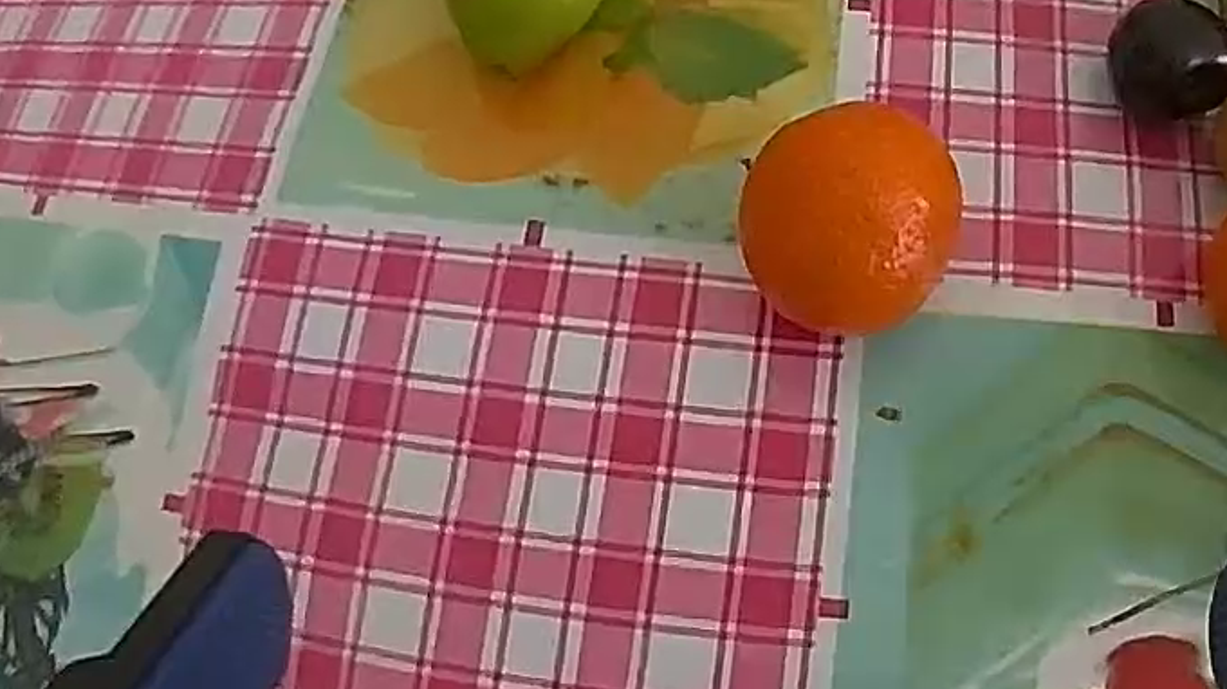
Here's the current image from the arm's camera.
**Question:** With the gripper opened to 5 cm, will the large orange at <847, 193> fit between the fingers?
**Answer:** Yes

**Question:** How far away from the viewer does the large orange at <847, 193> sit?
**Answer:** 17.5 cm

